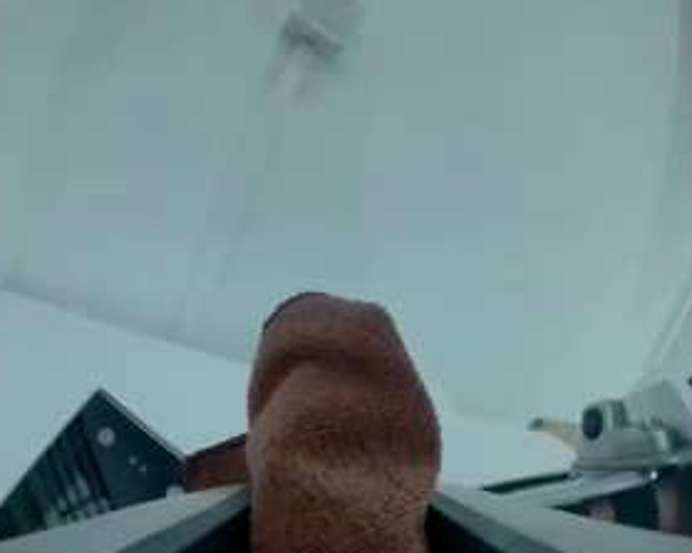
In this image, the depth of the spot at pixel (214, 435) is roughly 14.2 inches.
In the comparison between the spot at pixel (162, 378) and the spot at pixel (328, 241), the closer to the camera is the spot at pixel (162, 378).
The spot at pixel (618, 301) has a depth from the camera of 42.0 inches.
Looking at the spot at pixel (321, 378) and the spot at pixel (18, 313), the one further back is the spot at pixel (18, 313).
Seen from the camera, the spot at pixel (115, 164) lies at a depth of 16.4 inches.
